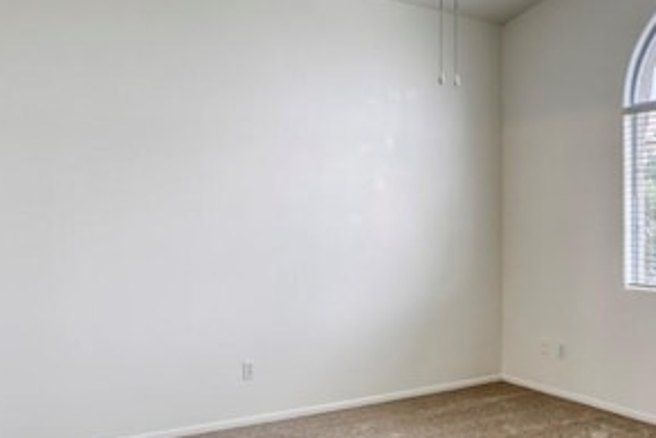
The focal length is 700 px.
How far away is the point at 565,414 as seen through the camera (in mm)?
4667

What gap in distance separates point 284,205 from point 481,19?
2305mm

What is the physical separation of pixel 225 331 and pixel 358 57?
2.16 metres

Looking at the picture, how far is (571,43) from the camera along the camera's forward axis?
5.05 meters

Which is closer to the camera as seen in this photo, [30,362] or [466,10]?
[30,362]

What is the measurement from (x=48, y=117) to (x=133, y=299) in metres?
1.14

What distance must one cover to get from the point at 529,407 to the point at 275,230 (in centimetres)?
219

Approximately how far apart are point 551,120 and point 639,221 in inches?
42.0

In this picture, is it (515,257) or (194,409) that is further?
(515,257)

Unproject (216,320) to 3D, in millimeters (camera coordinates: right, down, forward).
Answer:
(-693, 647, 4572)

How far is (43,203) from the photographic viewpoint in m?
4.09

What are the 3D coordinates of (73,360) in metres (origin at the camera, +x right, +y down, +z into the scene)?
(-1.43, 0.81, 4.16)

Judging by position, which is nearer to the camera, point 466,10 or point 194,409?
point 194,409

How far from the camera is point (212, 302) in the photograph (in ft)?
14.9

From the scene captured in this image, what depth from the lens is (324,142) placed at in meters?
4.97

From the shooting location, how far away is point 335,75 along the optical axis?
5020 mm

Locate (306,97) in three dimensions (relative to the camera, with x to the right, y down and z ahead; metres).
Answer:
(-0.13, -0.84, 4.90)

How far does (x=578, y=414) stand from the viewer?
15.3 feet

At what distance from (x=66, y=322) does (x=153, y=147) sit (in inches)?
44.5

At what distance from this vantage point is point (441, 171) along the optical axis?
18.0ft

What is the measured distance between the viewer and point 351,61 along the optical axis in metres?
5.08
